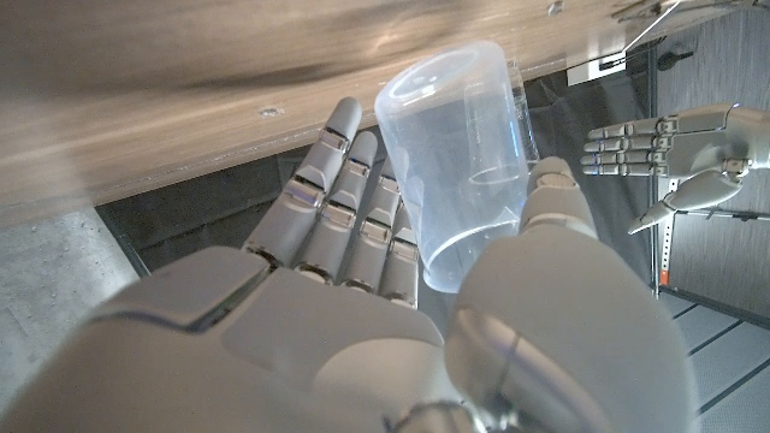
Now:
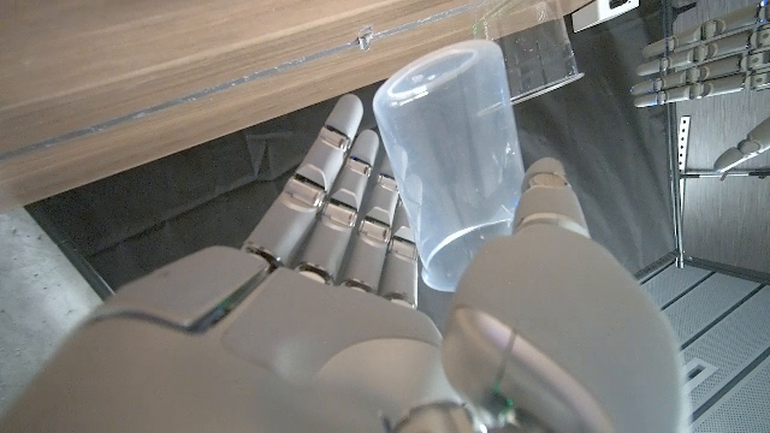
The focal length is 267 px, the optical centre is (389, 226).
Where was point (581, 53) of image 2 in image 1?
[574, 102]
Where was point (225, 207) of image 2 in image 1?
[255, 217]
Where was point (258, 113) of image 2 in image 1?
[293, 146]
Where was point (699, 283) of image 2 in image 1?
[683, 313]
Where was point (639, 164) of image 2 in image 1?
[621, 203]
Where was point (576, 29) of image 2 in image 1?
[570, 83]
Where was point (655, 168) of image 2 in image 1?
[635, 207]
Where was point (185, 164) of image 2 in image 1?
[226, 178]
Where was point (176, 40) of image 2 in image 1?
[266, 132]
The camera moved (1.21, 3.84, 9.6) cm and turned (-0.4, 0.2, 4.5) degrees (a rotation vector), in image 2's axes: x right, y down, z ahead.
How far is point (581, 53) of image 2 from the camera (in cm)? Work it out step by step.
Same point in image 1: (574, 102)
Lens distortion: small, but non-square pixels can throw off triangulation
Depth ≈ 74.9 cm
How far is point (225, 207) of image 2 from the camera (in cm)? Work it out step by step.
Same point in image 1: (255, 217)
Lens distortion: small
Without the rotation = (255, 217) rotated by (0.4, -0.2, -4.5) degrees = (253, 226)
Disparity in x = 253 − 225 = 28 px
Pixels from centre = 253 − 389 = -136 px
Depth = (focal length × move right − pixels from centre × move ahead) / disparity = (267 × 1.21 − (-136) × 9.6) / 28 = (323.07 − (-1305.6)) / 28 = 1628.67 / 28 = 58.2 cm
